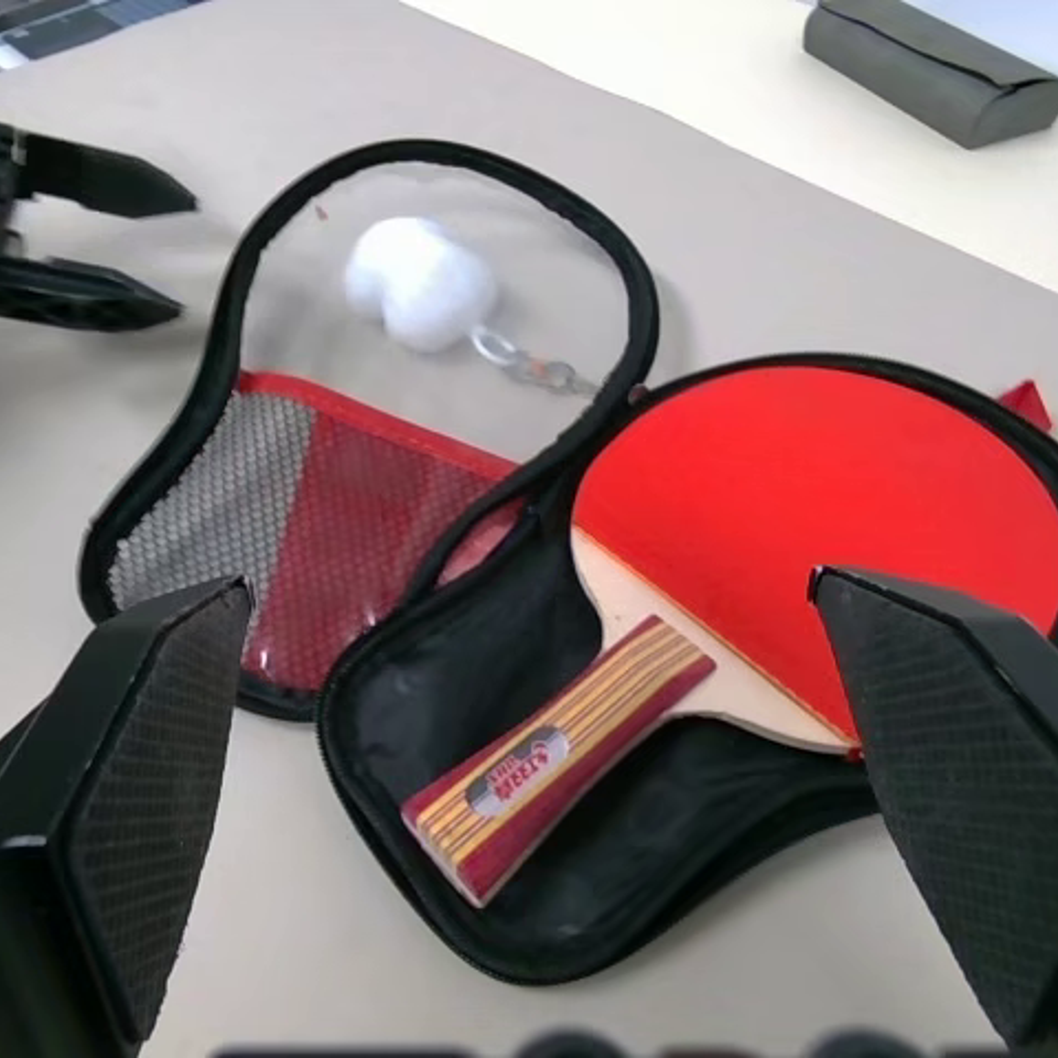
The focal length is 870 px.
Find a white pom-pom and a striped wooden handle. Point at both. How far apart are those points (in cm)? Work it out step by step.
White pom-pom: pixel (411, 276), depth ≈ 35.5 cm
Striped wooden handle: pixel (483, 816), depth ≈ 22.7 cm
Difference across the image ≈ 18.0 cm
Depth difference = 35.5 - 22.7 = 12.8 cm
Distance = sqrt(difference across the image^2 + depth difference^2) = sqrt(18.0^2 + 12.8^2) = 22.1 cm
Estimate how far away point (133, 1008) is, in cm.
6.8
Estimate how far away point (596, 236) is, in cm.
40.4
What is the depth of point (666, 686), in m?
0.25
